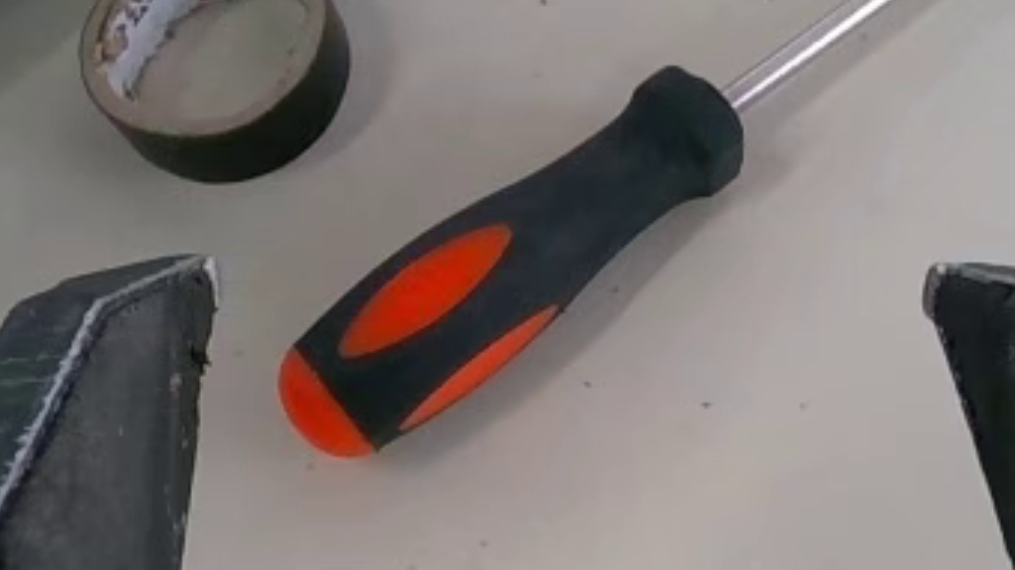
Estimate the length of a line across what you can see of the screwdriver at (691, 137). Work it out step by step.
True size ≈ 2.3 cm
Edges: (648, 79), (727, 184)
Apparent size = √((727 − 648)² + (184 − 79)²) = 131 px
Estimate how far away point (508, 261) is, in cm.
19.2
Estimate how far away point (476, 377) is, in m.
0.192
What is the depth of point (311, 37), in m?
0.224
